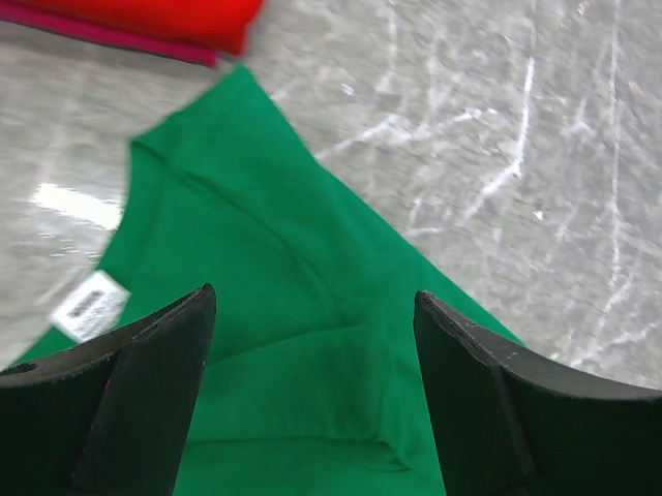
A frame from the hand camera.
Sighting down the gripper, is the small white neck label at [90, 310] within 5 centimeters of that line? no
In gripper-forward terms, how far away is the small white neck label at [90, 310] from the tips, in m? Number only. 0.015
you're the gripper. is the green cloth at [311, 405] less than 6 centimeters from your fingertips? no
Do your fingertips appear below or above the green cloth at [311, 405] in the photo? above
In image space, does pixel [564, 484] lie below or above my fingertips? below
